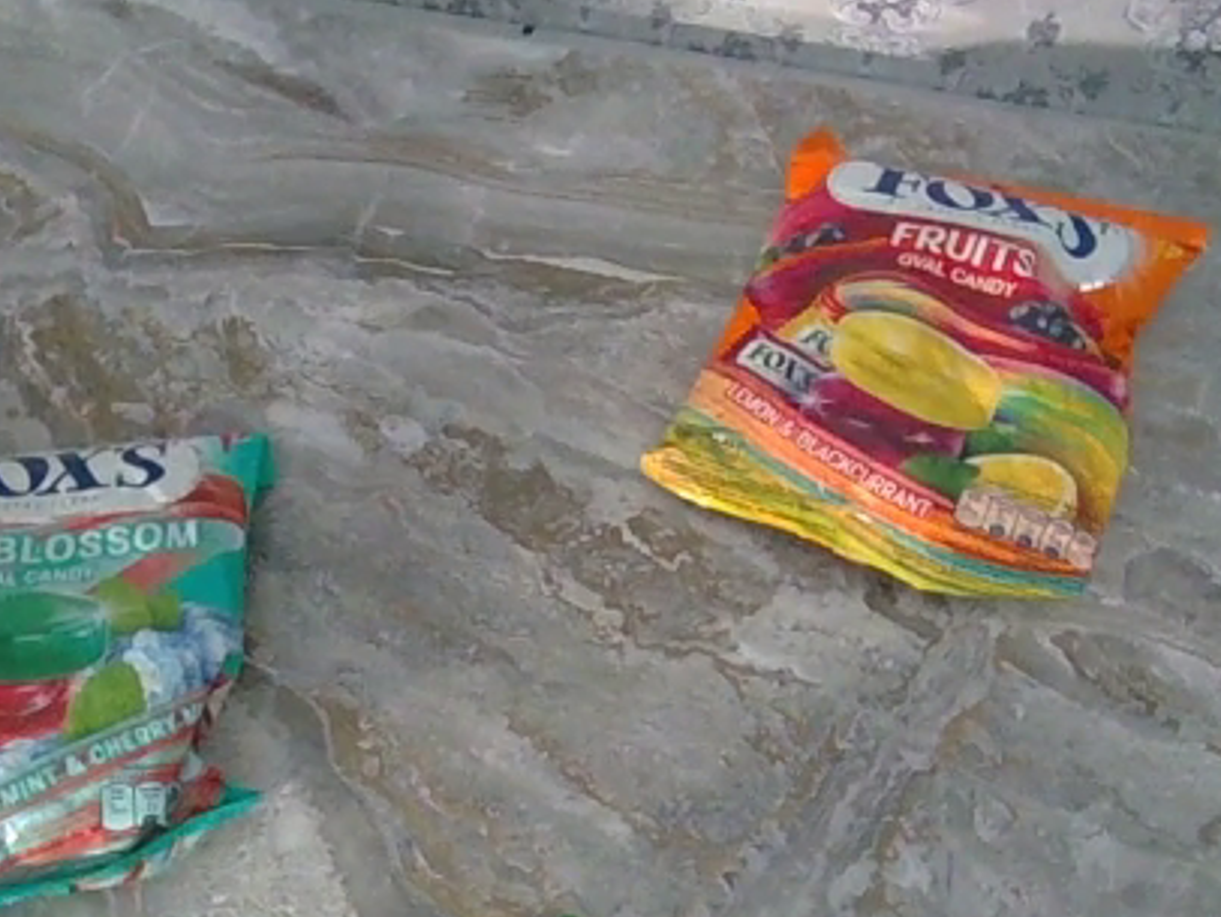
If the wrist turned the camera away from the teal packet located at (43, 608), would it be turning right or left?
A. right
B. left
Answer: A
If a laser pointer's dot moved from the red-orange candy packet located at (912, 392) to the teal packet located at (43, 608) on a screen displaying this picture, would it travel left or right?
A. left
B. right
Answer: A
